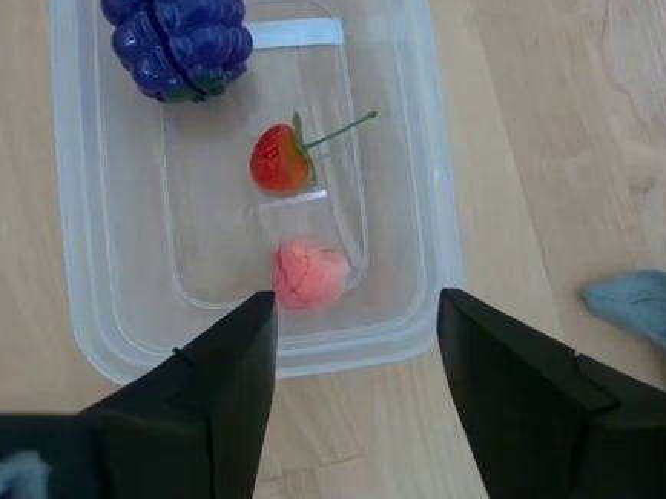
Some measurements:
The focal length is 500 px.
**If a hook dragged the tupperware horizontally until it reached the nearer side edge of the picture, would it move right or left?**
left

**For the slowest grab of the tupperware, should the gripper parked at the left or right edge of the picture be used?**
right

